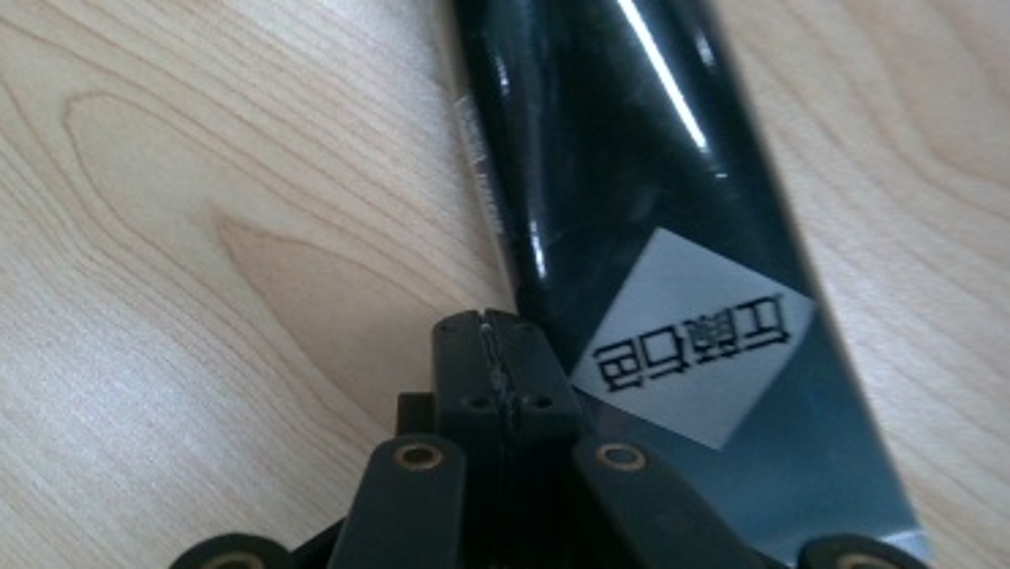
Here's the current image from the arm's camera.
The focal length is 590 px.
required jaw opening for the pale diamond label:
2.9 centimeters
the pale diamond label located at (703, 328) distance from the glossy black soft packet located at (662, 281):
1.0 centimeters
